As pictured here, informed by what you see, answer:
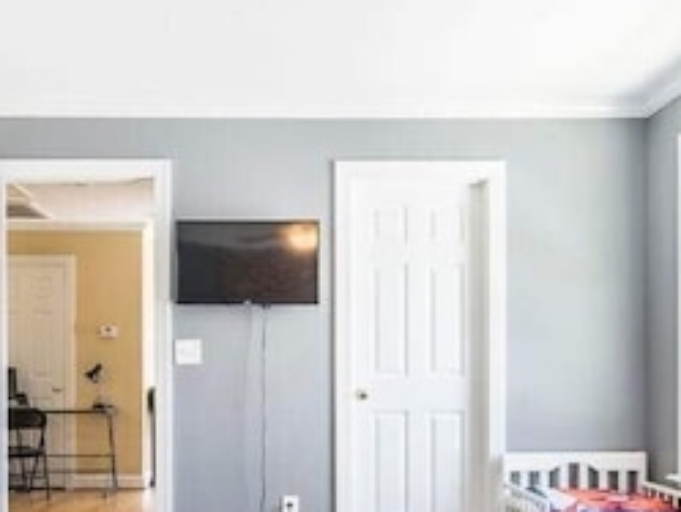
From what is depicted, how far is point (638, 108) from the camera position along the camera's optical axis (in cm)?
399

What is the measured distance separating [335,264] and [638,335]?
5.29 ft

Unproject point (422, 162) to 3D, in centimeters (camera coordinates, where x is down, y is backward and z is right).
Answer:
(-44, -393, 41)

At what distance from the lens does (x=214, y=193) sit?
386 cm

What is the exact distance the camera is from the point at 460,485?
3760mm

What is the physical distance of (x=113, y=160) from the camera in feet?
12.7

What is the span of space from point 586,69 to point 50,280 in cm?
537

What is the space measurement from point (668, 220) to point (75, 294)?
5398mm

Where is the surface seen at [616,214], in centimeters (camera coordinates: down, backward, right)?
(-17, -396, 142)

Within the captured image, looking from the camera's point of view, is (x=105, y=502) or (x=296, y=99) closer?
(x=296, y=99)

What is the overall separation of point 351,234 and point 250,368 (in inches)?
34.0

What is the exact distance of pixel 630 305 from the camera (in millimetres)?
3879

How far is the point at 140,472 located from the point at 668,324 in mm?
5077

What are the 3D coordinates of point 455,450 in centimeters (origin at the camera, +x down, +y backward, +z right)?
(104, -379, 60)

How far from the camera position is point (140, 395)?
6.98m

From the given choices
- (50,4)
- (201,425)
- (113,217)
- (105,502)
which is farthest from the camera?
(113,217)

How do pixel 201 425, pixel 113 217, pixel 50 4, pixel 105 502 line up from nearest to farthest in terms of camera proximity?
pixel 50 4 → pixel 201 425 → pixel 105 502 → pixel 113 217

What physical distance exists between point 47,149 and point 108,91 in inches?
17.5

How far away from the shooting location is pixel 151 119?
3899 millimetres

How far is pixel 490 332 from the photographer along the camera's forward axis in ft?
12.4

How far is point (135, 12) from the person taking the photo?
2995mm

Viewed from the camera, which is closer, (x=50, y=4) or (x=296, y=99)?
(x=50, y=4)

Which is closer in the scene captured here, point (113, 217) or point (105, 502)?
point (105, 502)
